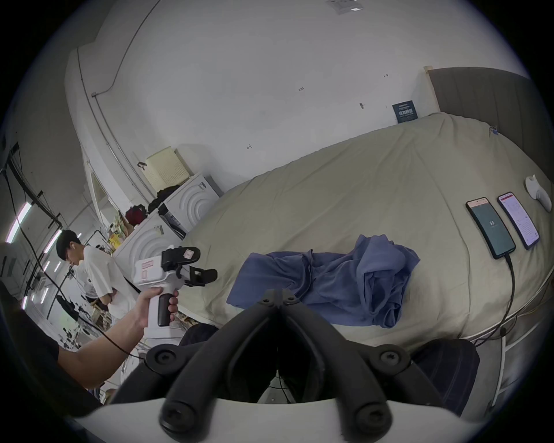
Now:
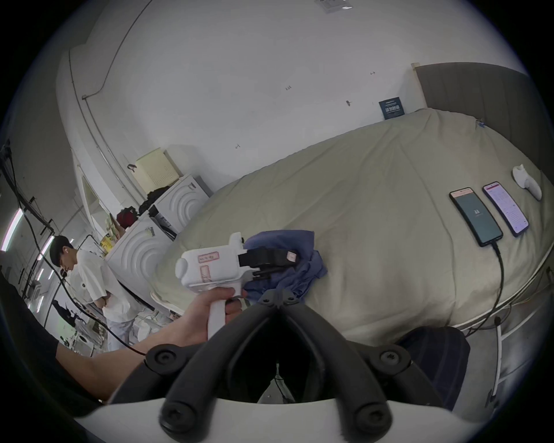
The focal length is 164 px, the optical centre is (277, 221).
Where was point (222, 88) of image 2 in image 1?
[234, 88]
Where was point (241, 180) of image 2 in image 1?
[252, 181]
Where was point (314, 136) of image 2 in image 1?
[326, 139]
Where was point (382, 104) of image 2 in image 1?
[395, 108]
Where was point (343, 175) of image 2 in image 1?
[358, 180]
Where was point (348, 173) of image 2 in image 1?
[363, 178]
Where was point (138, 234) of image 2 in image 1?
[147, 232]
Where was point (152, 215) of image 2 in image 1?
[161, 214]
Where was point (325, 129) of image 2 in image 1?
[338, 132]
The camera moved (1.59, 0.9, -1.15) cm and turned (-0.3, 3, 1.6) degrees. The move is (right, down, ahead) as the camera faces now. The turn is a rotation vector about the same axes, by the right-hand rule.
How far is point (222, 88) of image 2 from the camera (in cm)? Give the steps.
In image 1: (234, 88)
Lens distortion: too large to triangulate
Depth by eye ≈ 100.7 cm
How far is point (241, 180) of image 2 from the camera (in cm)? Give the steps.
In image 1: (252, 181)
Lens distortion: small
Corrected for the turn = (252, 181) rotated by (0.3, -3, -1.6) degrees = (242, 181)
Parallax in x = 242 - 241 = 1 px, too small to triangulate
Depth by eye ≈ 133.7 cm
